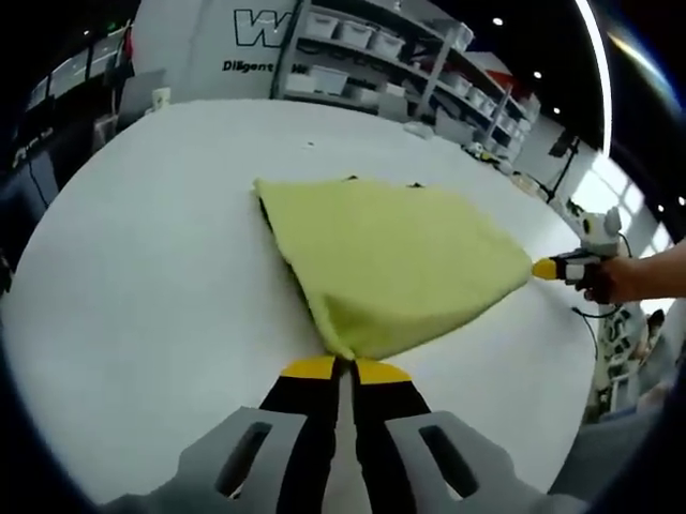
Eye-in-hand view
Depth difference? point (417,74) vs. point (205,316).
1584 millimetres
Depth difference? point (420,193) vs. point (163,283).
194 millimetres
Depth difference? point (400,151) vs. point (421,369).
381 millimetres
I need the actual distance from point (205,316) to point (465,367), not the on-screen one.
186 millimetres
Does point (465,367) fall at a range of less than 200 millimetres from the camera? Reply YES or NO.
YES
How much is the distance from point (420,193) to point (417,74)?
2341 millimetres
